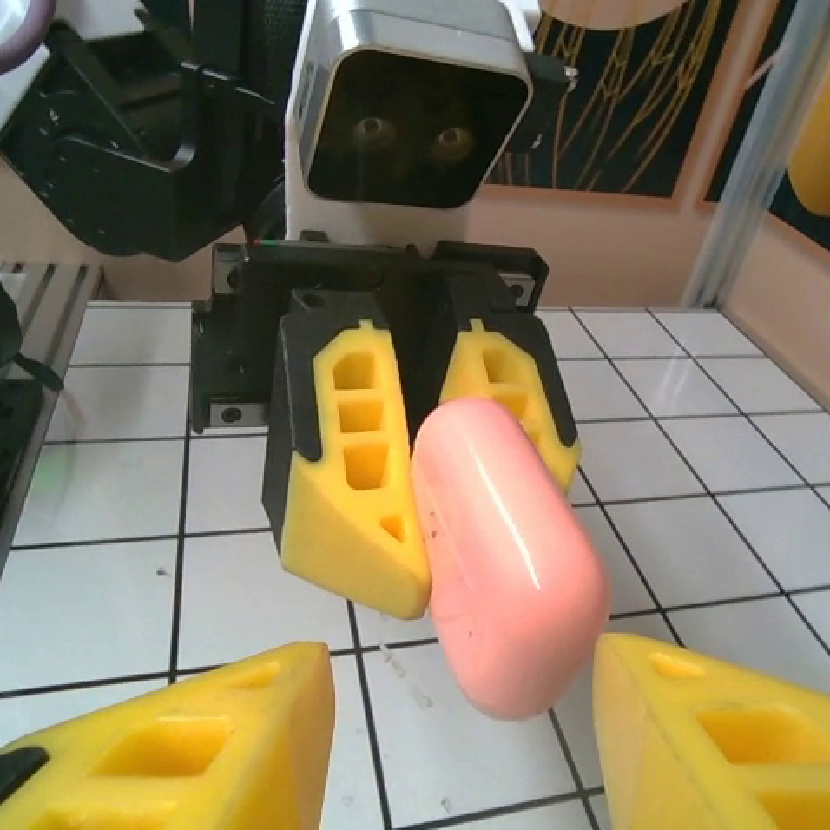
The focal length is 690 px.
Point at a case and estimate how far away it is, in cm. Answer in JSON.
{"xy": [507, 553], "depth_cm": 11.3}
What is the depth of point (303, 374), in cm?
14.8
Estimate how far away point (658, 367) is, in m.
0.70
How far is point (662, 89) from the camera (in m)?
0.73
